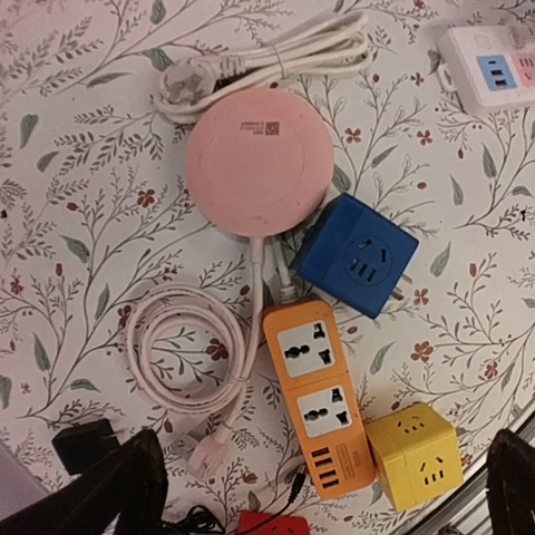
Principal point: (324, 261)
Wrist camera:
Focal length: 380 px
Question: Estimate the position of the pink disc with respect to the gripper's fingertips: three numbers x, y, z in mm, camera axes x right, y down, z forward.
Answer: (-43, -125, 145)

Question: Starting at the gripper's fingertips, how far do you go along each camera axis (x right, y down, z forward) to get to the white power strip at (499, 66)? Answer in mm as x, y, z.
Answer: (158, -229, 196)

